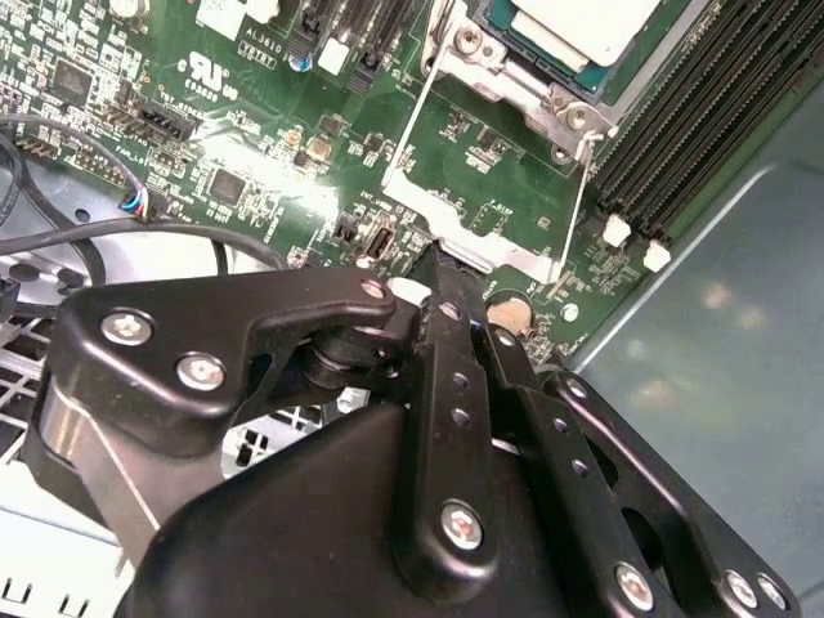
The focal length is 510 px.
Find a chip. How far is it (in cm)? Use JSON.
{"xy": [227, 187], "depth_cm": 18.9}
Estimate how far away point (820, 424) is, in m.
0.183
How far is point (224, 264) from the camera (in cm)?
20.9
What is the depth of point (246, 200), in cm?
19.2
